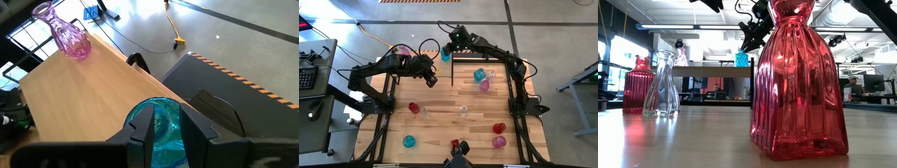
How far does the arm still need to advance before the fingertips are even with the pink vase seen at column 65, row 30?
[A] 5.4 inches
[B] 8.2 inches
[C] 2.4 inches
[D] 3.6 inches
B
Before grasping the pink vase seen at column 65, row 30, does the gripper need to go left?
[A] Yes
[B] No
A
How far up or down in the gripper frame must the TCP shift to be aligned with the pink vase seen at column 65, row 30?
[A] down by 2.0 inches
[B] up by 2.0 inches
B
